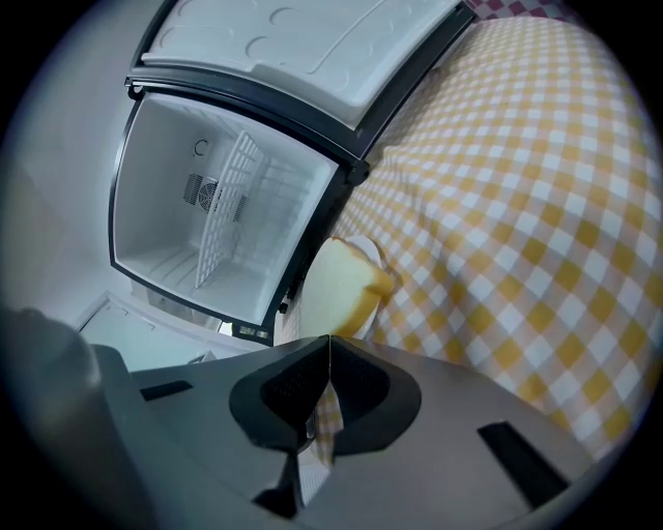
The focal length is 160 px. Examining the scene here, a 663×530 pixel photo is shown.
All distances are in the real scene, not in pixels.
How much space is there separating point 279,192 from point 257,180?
7.0 cm

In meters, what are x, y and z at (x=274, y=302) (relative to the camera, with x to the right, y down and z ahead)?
(-0.124, 0.090, 0.322)

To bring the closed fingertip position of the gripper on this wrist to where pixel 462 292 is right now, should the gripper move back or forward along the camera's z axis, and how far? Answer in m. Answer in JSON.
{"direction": "back", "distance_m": 0.037}

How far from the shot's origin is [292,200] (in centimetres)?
43.1

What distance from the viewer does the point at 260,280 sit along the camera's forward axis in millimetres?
471

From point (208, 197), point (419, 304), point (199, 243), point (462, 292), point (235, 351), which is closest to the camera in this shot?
point (462, 292)

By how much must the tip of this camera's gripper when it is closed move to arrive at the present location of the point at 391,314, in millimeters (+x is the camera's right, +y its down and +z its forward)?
(53, -12, 5)

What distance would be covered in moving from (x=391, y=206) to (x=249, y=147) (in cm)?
30.5

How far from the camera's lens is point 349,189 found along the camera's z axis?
0.282 meters

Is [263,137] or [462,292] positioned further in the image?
[263,137]

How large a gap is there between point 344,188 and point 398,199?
159 millimetres

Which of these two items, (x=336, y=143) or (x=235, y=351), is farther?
(x=235, y=351)

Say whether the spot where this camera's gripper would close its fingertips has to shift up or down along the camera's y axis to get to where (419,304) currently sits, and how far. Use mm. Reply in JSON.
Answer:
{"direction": "up", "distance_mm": 24}

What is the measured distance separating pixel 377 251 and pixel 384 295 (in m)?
0.047

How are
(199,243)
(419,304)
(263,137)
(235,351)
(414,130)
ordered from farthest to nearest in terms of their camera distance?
(235,351) > (199,243) > (263,137) > (414,130) > (419,304)

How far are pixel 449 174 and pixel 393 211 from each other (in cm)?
6.3

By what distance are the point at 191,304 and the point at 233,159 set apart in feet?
1.056

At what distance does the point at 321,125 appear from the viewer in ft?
0.537

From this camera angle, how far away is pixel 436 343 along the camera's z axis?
0.074 meters

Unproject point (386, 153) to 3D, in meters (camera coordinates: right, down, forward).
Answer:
(0.079, -0.153, 0.190)

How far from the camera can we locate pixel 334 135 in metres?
0.173

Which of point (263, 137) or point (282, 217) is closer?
point (263, 137)

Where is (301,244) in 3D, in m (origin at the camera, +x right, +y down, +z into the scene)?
(-0.054, -0.030, 0.281)

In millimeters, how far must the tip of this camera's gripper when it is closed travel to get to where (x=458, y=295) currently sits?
91

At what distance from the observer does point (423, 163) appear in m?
0.125

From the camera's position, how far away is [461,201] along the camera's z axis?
0.274 ft

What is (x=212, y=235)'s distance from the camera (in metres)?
0.300
